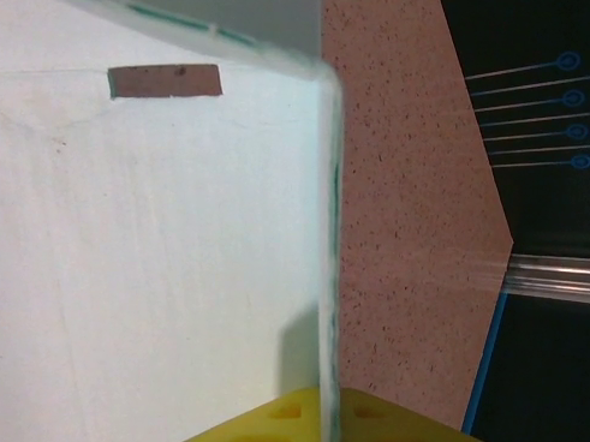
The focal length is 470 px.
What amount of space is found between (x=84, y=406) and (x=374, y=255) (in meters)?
0.234

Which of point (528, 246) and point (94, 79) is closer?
point (94, 79)

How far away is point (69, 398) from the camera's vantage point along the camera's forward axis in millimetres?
99

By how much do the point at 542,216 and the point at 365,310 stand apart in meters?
0.317

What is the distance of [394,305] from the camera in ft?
1.107

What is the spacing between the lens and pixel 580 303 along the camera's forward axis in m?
0.534

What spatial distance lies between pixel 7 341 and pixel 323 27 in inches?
8.87

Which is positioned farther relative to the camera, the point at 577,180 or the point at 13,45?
the point at 577,180

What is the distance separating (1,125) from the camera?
0.088 m

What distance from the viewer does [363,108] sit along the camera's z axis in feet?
0.975

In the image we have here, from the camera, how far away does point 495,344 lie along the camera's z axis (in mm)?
556

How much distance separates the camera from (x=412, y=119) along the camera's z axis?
348 millimetres

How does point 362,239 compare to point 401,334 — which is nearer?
point 362,239

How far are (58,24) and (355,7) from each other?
0.236m

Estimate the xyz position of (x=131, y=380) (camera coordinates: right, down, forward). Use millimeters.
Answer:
(-34, 33, 99)

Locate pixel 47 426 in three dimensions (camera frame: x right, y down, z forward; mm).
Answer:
(-52, 43, 99)

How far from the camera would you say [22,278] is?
0.094 m

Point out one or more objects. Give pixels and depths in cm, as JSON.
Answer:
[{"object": "thin upright panel", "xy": [129, 257], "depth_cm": 9.5}]
